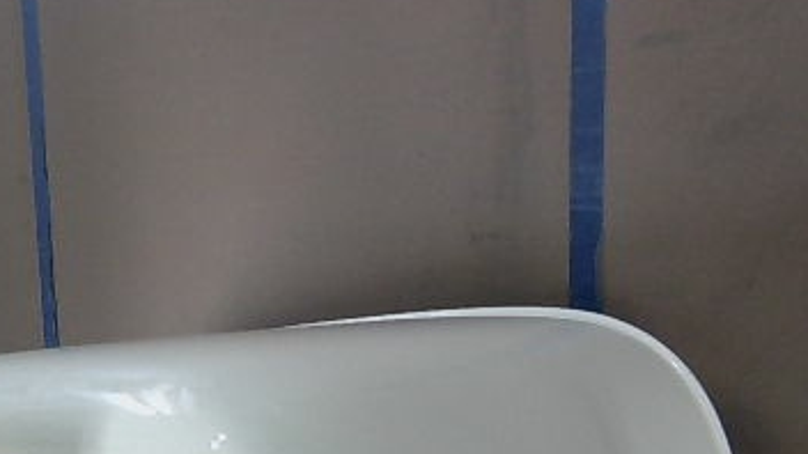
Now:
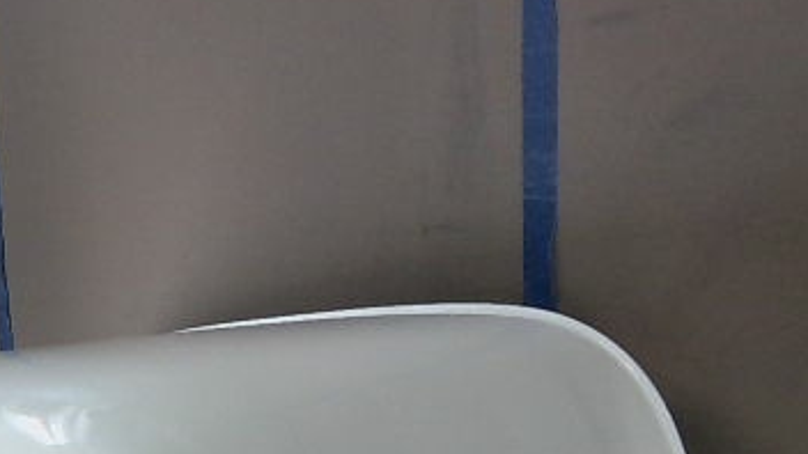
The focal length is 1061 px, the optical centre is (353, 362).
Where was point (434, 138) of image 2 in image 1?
[484, 151]
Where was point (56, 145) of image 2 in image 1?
[108, 158]
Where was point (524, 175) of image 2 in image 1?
[571, 186]
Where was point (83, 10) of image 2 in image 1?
[139, 29]
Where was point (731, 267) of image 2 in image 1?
[771, 272]
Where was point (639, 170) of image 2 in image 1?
[683, 181]
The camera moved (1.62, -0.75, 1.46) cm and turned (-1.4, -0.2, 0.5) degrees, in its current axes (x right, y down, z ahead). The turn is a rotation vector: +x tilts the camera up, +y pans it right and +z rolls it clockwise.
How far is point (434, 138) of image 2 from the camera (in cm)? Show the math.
Same point in image 1: (484, 151)
Lens distortion: small
With the camera's turn undone = (484, 151) rotated by (1.4, 0.2, -0.5) degrees = (486, 123)
Shift in x = 486 - 434 = 52 px
Pixels from centre = 486 - 353 = 133 px
Depth = (focal length * move right - pixels from centre * move ahead) / shift = (1061 * 1.62 - 133 * 1.46) / 52 = (1718.82 - 194.18) / 52 = 1524.64 / 52 = 29.3 cm
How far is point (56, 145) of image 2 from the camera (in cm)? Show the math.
Same point in image 1: (108, 158)
Lens distortion: small
With the camera's turn undone = (108, 158) rotated by (1.4, 0.2, -0.5) degrees = (109, 133)
Shift in x = 109 - 56 = 53 px
Pixels from centre = 109 - 353 = -244 px
Depth = (focal length * move right - pixels from centre * move ahead) / shift = (1061 * 1.62 - (-244) * 1.46) / 53 = (1718.82 - (-356.24)) / 53 = 2075.06 / 53 = 39.2 cm
